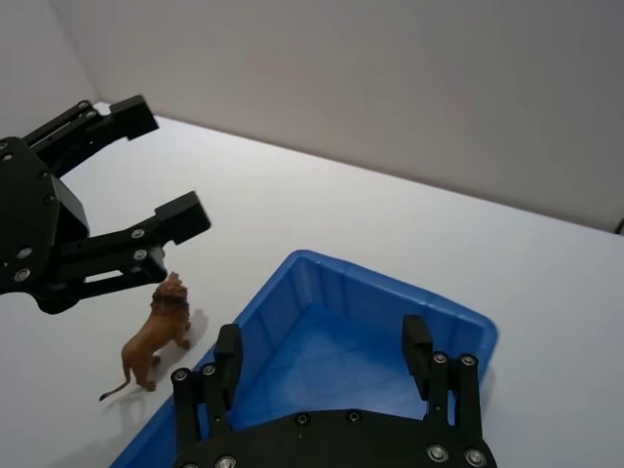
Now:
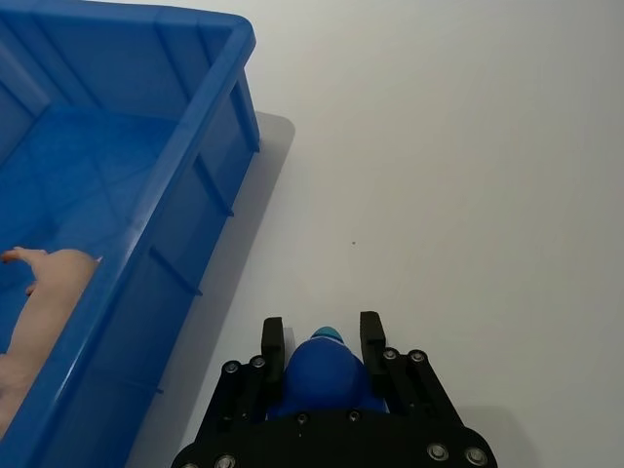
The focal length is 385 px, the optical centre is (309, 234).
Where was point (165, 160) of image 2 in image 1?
hidden
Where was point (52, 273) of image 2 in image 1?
out of view
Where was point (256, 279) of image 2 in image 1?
out of view
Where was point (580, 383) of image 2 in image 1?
out of view
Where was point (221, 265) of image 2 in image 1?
out of view
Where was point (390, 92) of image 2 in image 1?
[576, 363]
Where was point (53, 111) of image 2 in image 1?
[313, 310]
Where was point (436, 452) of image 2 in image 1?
on the gripper
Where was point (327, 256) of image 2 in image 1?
out of view
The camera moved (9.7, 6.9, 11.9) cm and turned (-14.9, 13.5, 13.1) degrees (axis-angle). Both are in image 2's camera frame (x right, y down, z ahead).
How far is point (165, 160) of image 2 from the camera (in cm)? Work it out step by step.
Same point in image 1: hidden, so can't triangulate
Depth ≈ 15.0 cm
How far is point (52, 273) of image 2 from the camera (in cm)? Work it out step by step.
Same point in image 1: out of view, so can't triangulate
Depth ≈ 16.7 cm
